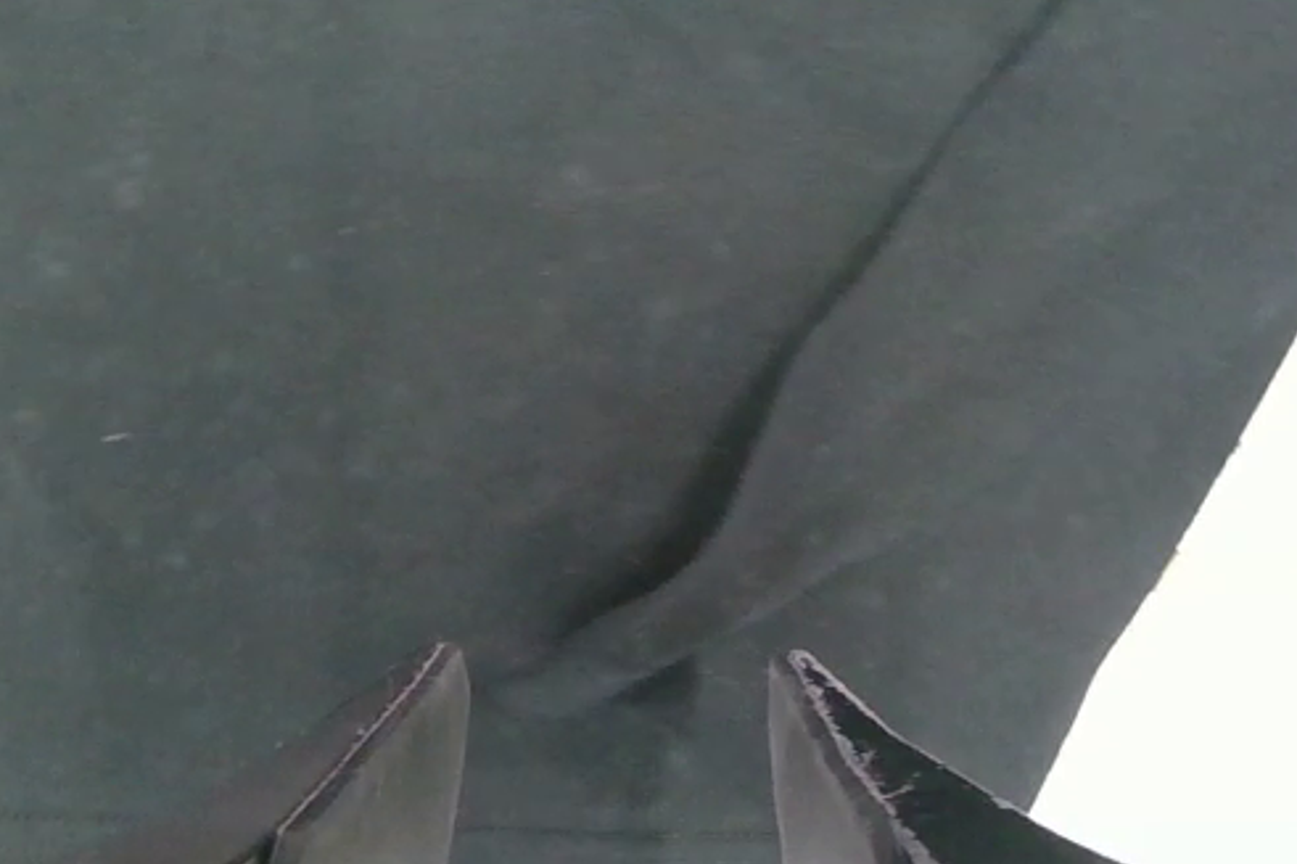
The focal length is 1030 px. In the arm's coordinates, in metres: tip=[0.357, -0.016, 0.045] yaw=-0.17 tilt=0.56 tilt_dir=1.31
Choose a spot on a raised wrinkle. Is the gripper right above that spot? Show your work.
Raised wrinkle: at (682, 569)
Where the gripper would land: (611, 580)
Offset right in the picture: about 0.013 m
Offset up in the picture: about 0.001 m
Picture right, in the arm's axes = (cos(yaw), sin(yaw)) = (cos(-0.17), sin(-0.17)) = (0.986, -0.169)
Picture up, in the arm's axes = (-sin(yaw), cos(yaw)) = (0.169, 0.986)
Move = offset right * picture right + offset up * picture up = 0.013 * (0.986, -0.169) + 0.001 * (0.169, 0.986) = (0.013, -0.001) m
Goal = tip + move = (0.357, -0.016) + (0.013, -0.001) = (0.370, -0.017) m
Length of the move = sqrt(0.013^2 + (-0.001)^2) = 0.013 m
Lined up (within 0.02 m)? 0.013 < 0.02, so yes
